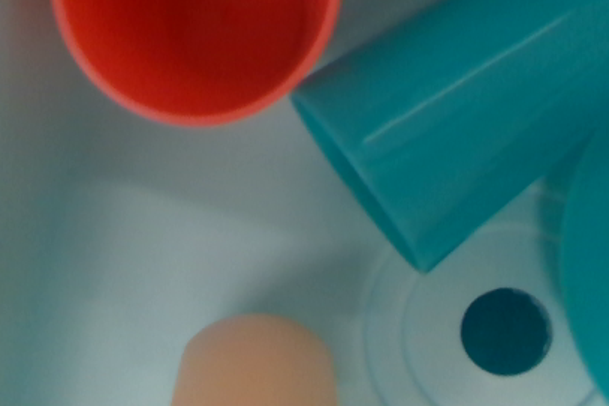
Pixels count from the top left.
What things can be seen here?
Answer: A red cup, a teal cup, a peach-coloured rounded object, a curved teal item at the edge, and a pale basin with a dark round hole.
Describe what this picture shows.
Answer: A close view into a pale sink-like basin with a round dark hole, holding a red cup, a teal cup on its side, a peach-coloured rounded object and part of another teal item.
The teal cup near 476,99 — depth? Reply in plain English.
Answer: Roughly 15.6 centimetres.
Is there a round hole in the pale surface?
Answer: Yes, there is.
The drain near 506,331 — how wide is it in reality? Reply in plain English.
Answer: 1.8 centimetres or so.
